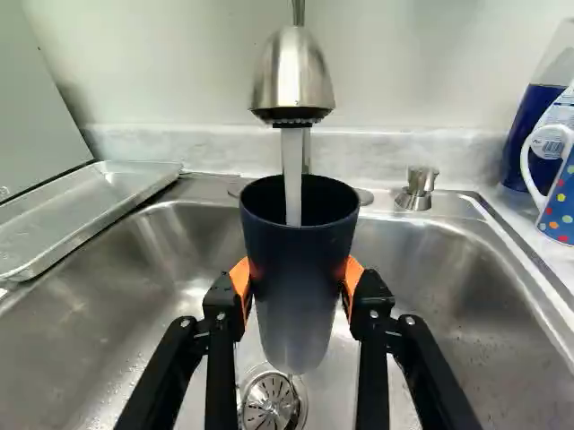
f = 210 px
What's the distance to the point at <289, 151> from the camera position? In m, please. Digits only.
0.130
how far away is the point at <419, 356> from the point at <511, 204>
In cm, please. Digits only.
38.0
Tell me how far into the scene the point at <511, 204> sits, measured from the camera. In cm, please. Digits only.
33.2
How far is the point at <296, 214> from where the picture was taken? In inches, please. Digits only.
5.9
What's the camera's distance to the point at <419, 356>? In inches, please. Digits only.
3.9
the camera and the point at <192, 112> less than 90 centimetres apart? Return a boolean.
True
